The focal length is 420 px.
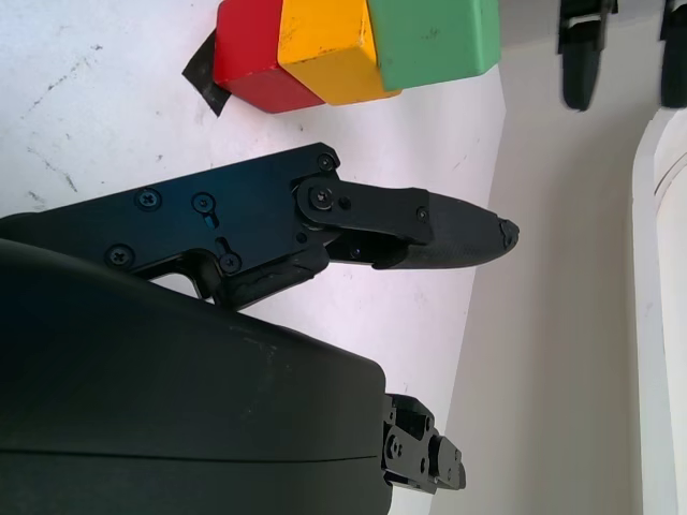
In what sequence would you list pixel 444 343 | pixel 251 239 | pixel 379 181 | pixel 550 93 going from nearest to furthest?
pixel 251 239
pixel 379 181
pixel 444 343
pixel 550 93

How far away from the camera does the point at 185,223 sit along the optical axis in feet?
0.263

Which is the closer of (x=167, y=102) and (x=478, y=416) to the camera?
(x=167, y=102)

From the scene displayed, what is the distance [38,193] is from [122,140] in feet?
0.143

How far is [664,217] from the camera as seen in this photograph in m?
0.919

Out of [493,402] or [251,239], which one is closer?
[251,239]

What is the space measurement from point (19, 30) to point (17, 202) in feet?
0.203

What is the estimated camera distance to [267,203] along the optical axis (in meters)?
0.090

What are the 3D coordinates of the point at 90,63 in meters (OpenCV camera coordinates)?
(-0.109, -0.081, 0.173)

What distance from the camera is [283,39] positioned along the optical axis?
0.664 ft

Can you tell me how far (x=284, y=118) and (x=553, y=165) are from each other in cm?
93.4

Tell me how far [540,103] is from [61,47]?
4.078 feet

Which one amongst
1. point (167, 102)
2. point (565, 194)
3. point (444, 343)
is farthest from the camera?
point (565, 194)

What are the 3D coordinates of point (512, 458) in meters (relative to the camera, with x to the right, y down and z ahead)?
(0.275, 0.344, 0.721)

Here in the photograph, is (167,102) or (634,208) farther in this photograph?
(634,208)

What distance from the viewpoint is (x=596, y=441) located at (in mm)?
693

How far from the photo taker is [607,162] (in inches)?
38.81

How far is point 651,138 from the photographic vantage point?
2.852 feet

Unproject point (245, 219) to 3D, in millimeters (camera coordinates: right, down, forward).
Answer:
(-22, -8, 86)

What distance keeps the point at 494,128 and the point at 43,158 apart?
85.2 centimetres

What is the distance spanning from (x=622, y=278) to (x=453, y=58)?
81.8 centimetres

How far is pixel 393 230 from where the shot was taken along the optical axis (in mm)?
101

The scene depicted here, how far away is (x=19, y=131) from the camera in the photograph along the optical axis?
0.502ft
